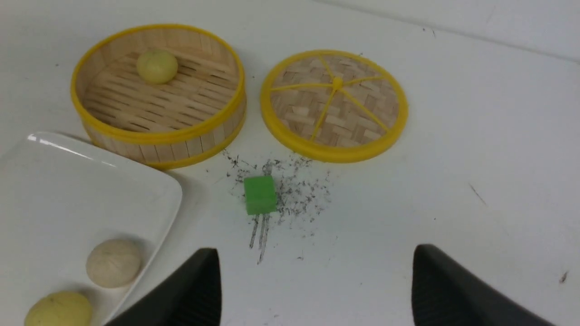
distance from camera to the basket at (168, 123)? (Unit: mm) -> Depth: 541 mm.
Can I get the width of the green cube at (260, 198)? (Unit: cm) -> My estimate is 3.5 cm.
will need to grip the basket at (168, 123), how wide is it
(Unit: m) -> That'd be about 0.210 m.
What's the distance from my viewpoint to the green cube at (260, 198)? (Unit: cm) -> 48.1 cm.
